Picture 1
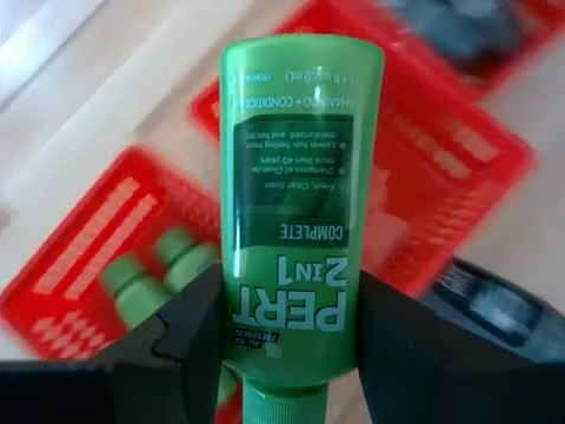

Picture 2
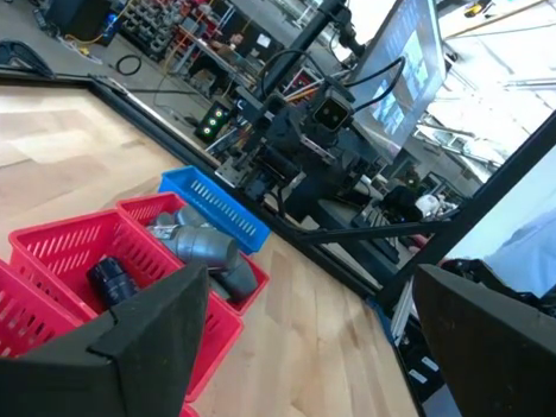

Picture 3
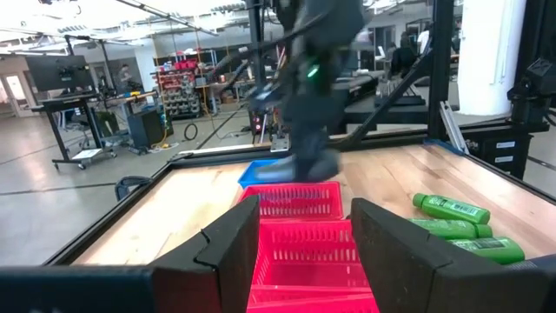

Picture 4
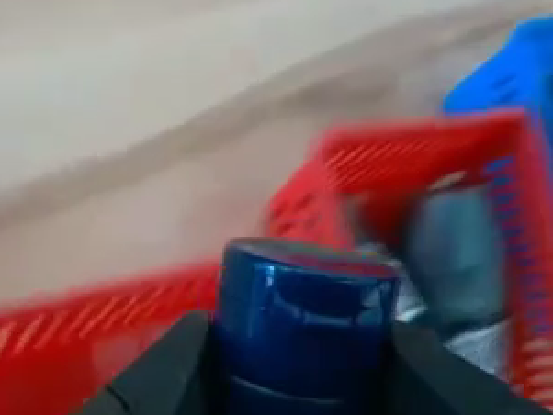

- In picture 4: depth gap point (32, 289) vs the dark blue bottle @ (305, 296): 0.126m.
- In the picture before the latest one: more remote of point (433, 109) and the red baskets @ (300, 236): Point (433, 109).
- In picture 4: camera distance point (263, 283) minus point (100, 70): -0.157m.
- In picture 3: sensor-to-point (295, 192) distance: 0.440m.
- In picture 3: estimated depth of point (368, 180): 0.629m.
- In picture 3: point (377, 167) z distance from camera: 0.696m.
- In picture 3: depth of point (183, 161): 0.904m.
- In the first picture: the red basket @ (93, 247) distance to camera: 0.245m.
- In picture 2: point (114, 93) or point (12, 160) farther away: Point (114, 93).
